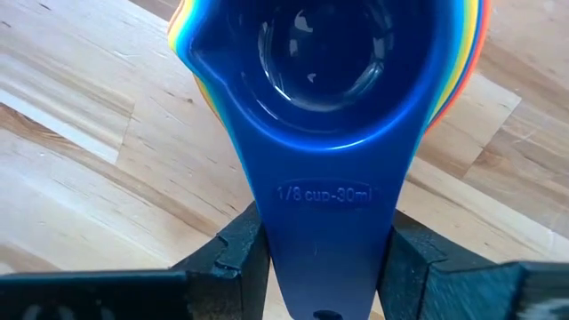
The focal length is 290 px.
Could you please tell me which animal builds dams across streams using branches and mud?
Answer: Beavers build dams across streams using branches and mud.
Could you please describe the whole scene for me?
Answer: A deep blue measuring cup is seen from above, with the rims of other colourful cups showing around it. Two dark gripper fingers are on either side of its handle. Beneath everything is a light wooden surface with visible grain.
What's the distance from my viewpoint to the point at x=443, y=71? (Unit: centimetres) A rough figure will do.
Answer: I'd estimate 6 cm.
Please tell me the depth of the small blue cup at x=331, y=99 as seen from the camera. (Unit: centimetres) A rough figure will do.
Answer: It's about 8 cm away.
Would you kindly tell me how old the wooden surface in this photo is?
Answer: I'm sorry, but I can't tell the age of the wooden surface from the photo.
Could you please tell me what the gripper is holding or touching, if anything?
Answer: The handle of a blue measuring cup
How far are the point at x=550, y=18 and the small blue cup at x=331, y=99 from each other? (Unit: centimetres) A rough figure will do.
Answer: 11 cm or so.
